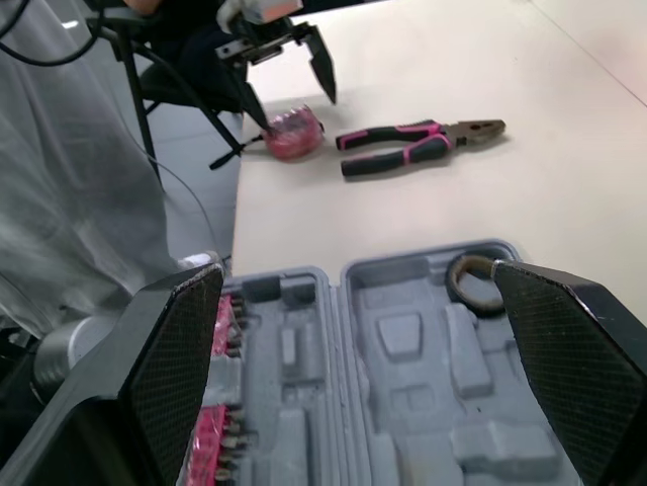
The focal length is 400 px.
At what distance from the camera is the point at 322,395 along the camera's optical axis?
22.8 cm

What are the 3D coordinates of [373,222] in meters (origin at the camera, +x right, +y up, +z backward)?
(0.040, 0.017, -0.327)

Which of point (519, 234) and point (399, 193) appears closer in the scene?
point (519, 234)

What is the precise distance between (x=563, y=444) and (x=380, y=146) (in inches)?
13.21

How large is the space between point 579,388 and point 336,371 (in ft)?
0.571

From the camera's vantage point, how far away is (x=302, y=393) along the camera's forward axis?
0.780 feet

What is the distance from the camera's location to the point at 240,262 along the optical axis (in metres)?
0.322

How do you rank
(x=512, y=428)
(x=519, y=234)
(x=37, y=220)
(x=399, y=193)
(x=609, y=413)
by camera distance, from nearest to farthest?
(x=609, y=413) < (x=512, y=428) < (x=519, y=234) < (x=399, y=193) < (x=37, y=220)

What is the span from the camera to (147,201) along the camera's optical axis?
33.84 inches

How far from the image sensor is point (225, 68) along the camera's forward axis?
1.223 ft

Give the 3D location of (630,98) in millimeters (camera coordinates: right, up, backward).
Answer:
(293, 139, -374)

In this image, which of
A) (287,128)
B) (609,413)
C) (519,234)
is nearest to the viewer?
(609,413)

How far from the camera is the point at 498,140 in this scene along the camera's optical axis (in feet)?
1.192

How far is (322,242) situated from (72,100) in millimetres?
597

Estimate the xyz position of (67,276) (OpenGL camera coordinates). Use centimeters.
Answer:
(-44.3, -5.8, -66.8)

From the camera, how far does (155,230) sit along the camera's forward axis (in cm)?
89.8

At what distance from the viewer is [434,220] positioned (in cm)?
31.6

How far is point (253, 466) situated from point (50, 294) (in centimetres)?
62.7

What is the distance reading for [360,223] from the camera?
0.328 m

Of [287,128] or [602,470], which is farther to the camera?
[287,128]

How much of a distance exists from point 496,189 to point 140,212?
761 millimetres

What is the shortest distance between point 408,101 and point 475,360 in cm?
29.5

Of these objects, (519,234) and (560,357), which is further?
(519,234)
